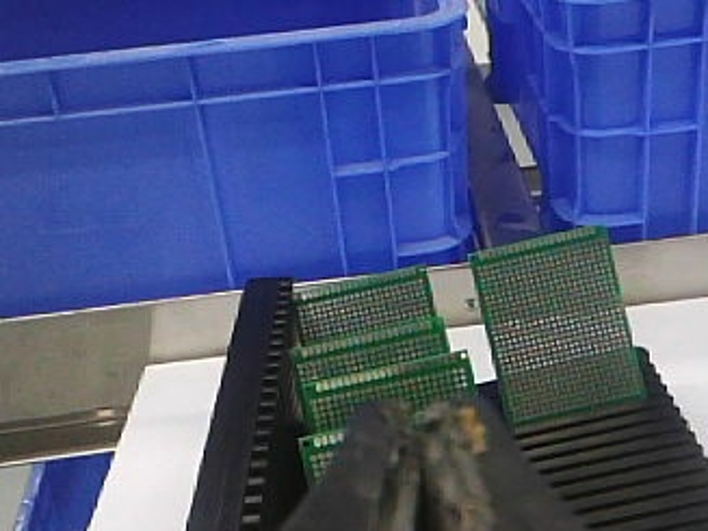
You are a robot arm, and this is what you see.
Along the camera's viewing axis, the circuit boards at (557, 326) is 0.442 metres out.
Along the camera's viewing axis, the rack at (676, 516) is 0.369 metres out.
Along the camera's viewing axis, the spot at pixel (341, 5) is 0.828 metres out.
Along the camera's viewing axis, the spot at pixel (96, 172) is 0.566 metres out.
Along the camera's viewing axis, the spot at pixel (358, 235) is 0.594 metres out.
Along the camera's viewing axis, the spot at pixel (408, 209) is 0.586 metres out.
